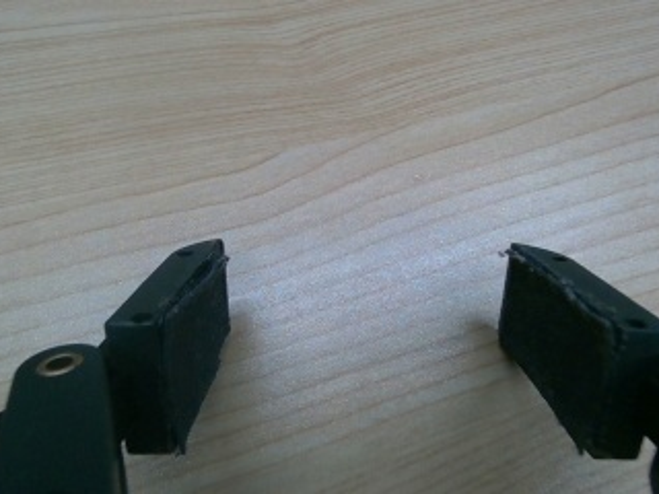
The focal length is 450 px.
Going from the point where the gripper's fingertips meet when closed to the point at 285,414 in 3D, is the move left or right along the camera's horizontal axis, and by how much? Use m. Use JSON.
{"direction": "left", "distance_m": 0.018}

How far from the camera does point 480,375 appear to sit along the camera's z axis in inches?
4.01

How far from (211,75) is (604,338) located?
0.137 metres

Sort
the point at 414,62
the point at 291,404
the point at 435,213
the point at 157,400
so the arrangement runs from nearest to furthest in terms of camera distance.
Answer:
the point at 157,400 → the point at 291,404 → the point at 435,213 → the point at 414,62

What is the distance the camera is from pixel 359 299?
110 mm

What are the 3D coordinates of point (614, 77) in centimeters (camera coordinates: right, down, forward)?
(9.7, -5.8, 15.3)

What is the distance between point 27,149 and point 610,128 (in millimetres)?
180

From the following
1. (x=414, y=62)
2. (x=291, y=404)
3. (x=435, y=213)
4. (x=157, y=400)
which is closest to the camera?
(x=157, y=400)

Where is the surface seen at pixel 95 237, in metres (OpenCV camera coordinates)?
(-0.062, -0.002, 0.118)

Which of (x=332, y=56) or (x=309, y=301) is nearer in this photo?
(x=309, y=301)

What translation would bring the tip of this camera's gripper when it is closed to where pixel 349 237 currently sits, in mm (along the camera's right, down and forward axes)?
(-3, -10, 6)

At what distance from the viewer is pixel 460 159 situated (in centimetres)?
13.3

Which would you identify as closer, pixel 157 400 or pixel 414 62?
pixel 157 400

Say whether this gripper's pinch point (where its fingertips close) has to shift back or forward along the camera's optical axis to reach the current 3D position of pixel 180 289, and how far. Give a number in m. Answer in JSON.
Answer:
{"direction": "back", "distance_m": 0.042}

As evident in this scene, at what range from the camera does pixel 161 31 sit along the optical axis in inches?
6.33

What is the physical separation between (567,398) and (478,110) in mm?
99

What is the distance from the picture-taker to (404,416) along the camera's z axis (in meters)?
0.097

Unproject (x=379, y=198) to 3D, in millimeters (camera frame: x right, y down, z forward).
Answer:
(14, -14, 126)

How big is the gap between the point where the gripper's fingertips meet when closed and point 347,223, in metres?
0.016

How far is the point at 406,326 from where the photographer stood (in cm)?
10.7

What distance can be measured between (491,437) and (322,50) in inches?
5.18

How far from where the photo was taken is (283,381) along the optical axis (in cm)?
10.0

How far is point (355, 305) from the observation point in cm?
11.0

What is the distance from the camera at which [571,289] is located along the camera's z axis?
0.238 ft

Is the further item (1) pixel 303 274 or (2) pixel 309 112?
(2) pixel 309 112

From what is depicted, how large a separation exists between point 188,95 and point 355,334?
0.096 metres
